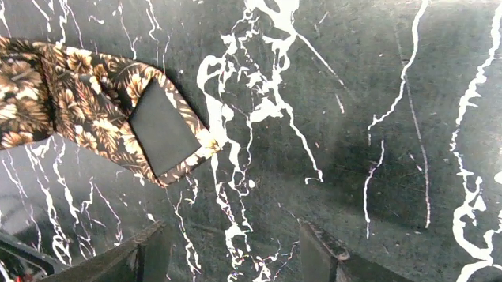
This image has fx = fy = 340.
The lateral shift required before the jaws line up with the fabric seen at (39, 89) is 137 mm left.
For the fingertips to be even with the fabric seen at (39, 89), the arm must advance 123 mm.
